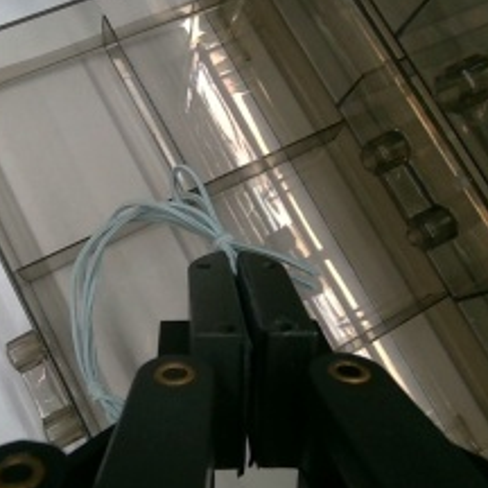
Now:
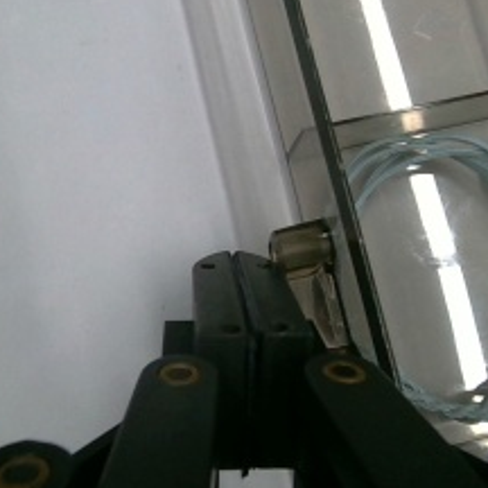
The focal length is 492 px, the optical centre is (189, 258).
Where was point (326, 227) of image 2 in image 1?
[40, 331]
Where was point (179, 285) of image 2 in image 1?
out of view
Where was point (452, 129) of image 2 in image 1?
[136, 233]
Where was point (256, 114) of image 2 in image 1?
out of view
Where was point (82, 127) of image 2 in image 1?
out of view
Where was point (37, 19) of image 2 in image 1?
out of view
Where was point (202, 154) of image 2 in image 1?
out of view
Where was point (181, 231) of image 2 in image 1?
out of view
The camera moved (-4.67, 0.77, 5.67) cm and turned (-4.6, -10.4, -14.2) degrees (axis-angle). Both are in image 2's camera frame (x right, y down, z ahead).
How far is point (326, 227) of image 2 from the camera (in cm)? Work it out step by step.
In image 1: (40, 331)
Lens distortion: small
With the camera's turn undone = (40, 331) rotated by (4.6, 10.4, 14.2) degrees = (125, 263)
Parallax in x = 125 − 326 = -201 px
Pixels from centre = 125 − 189 = -64 px
Depth = (focal length × move right − pixels from centre × move ahead) ÷ parallax = (492 × (-4.67) − (-64) × 5.67) ÷ (-201) = (-2297.64 − (-362.88)) ÷ (-201) = -1934.76 ÷ (-201) = 9.6 cm
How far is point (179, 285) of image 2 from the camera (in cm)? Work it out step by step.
In image 1: out of view, so can't triangulate
Depth ≈ 11.2 cm
